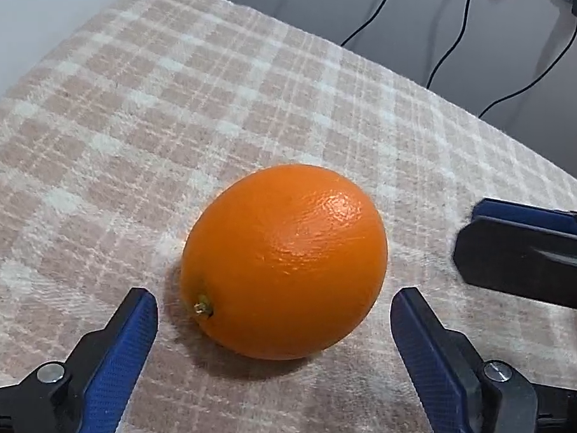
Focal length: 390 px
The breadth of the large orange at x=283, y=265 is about 60mm.
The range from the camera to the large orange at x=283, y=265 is 103mm.
